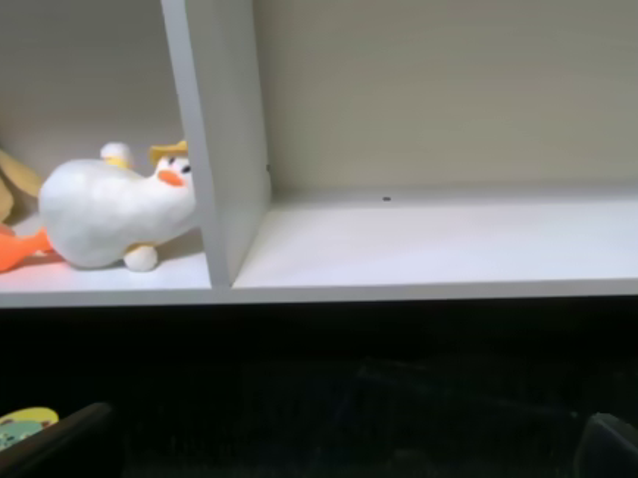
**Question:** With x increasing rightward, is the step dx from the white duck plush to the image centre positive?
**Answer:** yes

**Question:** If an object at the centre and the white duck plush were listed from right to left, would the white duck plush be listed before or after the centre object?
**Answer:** after

